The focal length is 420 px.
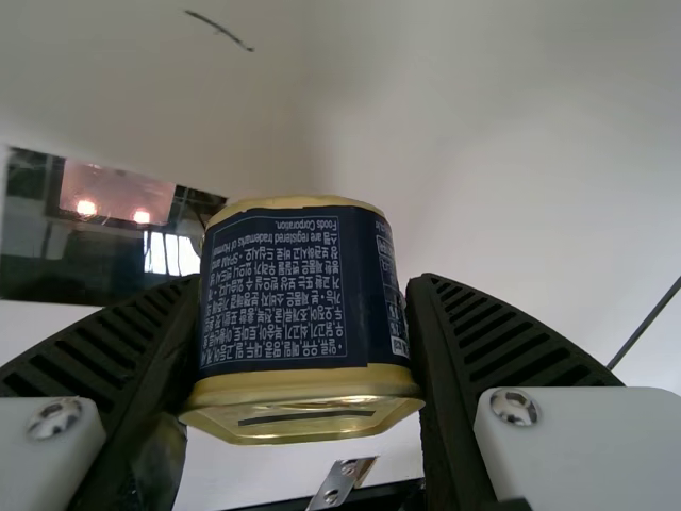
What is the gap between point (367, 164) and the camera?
0.576ft

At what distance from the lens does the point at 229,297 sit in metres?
0.096

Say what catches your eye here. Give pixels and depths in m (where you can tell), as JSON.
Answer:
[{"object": "tin", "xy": [293, 293], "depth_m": 0.095}, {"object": "scanner glass", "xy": [117, 197]}]

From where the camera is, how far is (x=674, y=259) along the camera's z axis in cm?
32.0

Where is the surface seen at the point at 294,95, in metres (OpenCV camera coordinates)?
(-0.017, -0.055, 0.149)

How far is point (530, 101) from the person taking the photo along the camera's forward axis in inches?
7.45

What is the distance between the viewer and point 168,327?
0.312ft

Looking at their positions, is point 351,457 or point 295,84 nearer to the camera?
point 295,84

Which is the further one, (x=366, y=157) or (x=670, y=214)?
(x=670, y=214)

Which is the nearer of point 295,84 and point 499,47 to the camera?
point 295,84

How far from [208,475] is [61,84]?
0.226 meters

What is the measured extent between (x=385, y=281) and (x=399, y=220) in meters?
0.099

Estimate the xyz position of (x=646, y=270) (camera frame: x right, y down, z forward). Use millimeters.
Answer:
(234, 17, 314)

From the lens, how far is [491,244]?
232 millimetres

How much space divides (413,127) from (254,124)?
0.066 meters

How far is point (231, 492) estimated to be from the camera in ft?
0.882

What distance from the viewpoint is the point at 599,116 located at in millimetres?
211

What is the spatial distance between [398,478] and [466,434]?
32.6 centimetres
